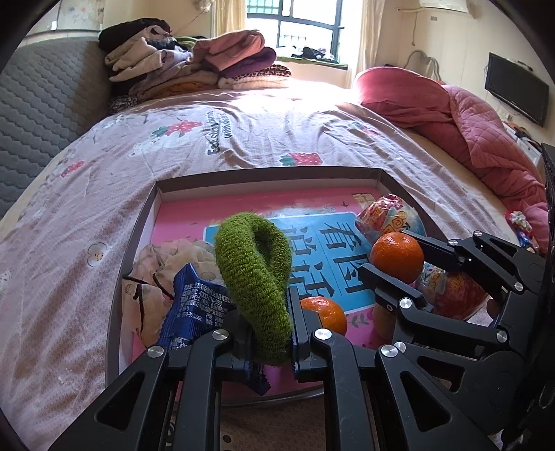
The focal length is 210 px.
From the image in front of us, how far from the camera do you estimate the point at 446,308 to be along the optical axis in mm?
109

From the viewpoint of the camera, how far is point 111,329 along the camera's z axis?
102mm

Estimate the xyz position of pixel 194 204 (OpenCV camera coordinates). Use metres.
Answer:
(-0.092, -0.038, 0.232)

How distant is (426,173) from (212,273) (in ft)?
1.473

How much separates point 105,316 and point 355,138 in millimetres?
514

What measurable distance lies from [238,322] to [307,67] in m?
2.941

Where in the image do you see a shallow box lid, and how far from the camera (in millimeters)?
[267,173], 248 millimeters

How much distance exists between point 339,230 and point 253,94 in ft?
2.119

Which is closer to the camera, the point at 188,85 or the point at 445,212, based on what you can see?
the point at 445,212

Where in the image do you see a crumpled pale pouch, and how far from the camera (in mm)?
(163, 274), 123 mm

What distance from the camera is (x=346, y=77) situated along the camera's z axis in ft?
7.023

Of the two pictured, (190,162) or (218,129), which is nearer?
(190,162)

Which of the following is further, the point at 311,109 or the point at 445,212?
the point at 311,109

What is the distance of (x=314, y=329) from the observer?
83 millimetres

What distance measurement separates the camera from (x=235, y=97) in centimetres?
59.3

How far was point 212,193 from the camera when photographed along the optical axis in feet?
0.791

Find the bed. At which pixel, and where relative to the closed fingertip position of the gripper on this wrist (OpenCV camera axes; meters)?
[243, 139], offset (-0.057, -0.216, 0.232)

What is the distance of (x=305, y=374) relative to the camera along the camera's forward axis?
0.215ft

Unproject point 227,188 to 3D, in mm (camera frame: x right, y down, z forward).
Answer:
(-55, -59, 243)

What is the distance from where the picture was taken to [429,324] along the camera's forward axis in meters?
0.078

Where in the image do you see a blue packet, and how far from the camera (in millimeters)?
(194, 305), 102 millimeters
